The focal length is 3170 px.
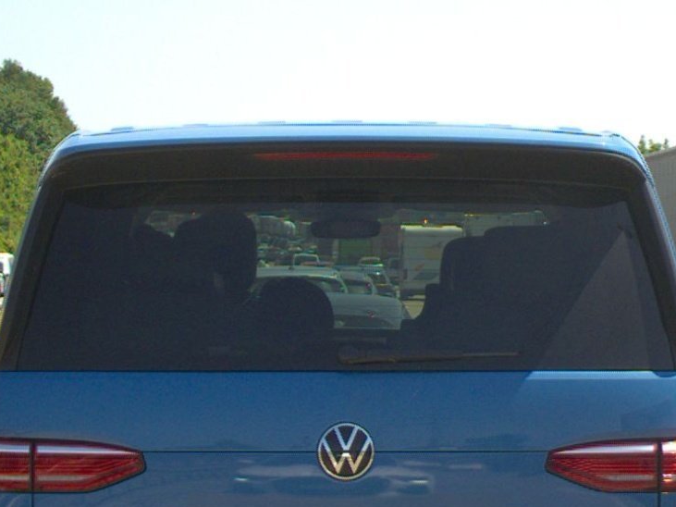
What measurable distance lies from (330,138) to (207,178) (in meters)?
0.50

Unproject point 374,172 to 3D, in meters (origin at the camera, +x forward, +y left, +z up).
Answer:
(7.26, -0.08, 0.18)

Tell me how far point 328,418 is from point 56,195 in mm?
808

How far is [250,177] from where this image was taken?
7186mm

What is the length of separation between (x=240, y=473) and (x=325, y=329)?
0.45 m

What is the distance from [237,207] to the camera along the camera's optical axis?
7.36 meters

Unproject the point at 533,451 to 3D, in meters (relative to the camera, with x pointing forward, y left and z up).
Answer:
(7.19, -0.44, -0.45)

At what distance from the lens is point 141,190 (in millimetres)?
7273

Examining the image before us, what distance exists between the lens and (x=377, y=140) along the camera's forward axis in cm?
775

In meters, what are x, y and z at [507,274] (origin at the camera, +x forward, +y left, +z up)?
(7.38, -0.39, -0.05)

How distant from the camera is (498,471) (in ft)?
23.5

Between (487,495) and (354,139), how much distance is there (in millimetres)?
1024

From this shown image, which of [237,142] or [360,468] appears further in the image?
[237,142]

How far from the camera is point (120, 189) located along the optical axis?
7289 millimetres

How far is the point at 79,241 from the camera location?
7.36 meters

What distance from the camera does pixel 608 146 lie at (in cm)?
797

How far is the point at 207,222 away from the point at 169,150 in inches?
7.3

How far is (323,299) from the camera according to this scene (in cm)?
779

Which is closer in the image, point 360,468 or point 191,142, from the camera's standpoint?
point 360,468

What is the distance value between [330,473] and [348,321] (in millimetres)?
590
